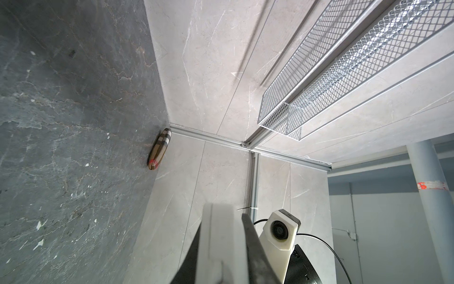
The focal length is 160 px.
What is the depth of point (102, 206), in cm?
29.8
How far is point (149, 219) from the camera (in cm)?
68.1
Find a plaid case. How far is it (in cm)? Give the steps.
Position in the image: (159, 147)
Endpoints: (151, 169), (167, 128)
Size in the image = √((167 − 151)² + (169 − 128)²) = 44 px
Physical size ≈ 14.9 cm
Depth = focal length × physical size / size in the image = 160 × 14.9 / 44 = 54.2 cm
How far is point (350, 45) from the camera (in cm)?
31.9
